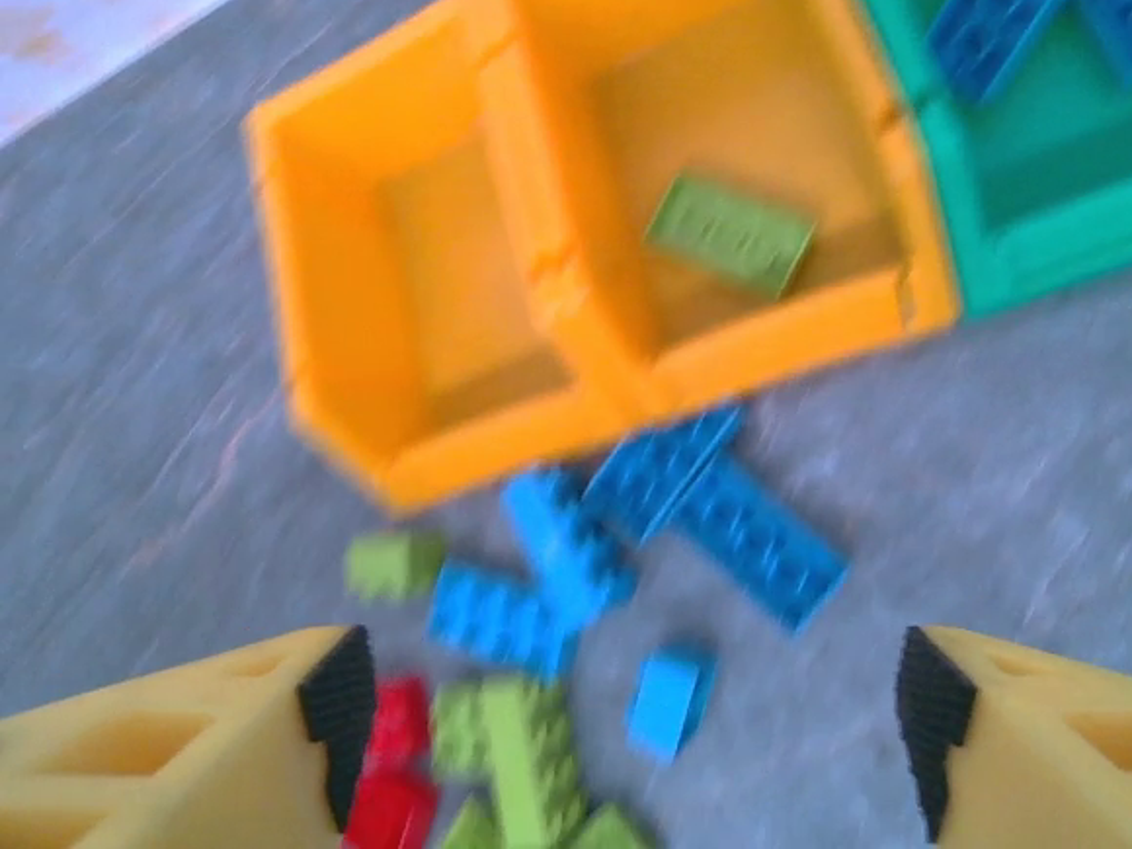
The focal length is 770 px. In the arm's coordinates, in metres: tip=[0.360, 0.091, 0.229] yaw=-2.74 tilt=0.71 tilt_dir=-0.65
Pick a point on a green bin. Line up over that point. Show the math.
Green bin: pixel (1093, 205)
Where the gripper would land: (857, 546)
Gap right in the picture ≈ 0.081 m
Gap up in the picture ≈ 0.108 m
Picture right, in the arm's axes = (cos(yaw), sin(yaw)) = (cos(-2.74), sin(-2.74)) = (-0.920, -0.391)
Picture up, in the arm's axes = (-sin(yaw), cos(yaw)) = (0.391, -0.920)
Move = gap right × picture right + gap up × picture up = 0.081 × (-0.920, -0.391) + 0.108 × (0.391, -0.920) = (-0.032, -0.131) m
Goal = tip + move = (0.360, 0.091) + (-0.032, -0.131) = (0.328, -0.040) m
Distance to move = √((-0.032)² + (-0.131)²) = 0.135 m
Lined up before the move (within 0.02 m)? 0.135 ≥ 0.02, so no
